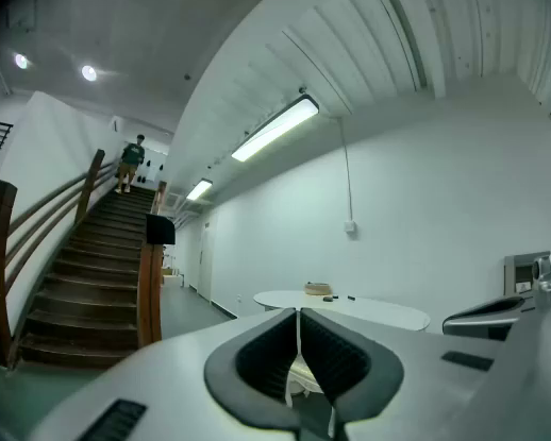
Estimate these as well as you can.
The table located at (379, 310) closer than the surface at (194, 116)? Yes
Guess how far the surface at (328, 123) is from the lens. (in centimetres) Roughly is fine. Around 175 cm
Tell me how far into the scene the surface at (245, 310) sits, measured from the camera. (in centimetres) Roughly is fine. Around 222 cm
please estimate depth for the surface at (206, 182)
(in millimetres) Around 2765 mm
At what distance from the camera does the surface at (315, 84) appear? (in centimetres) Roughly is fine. Around 129 cm
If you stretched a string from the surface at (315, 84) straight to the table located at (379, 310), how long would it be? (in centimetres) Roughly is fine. Around 197 cm
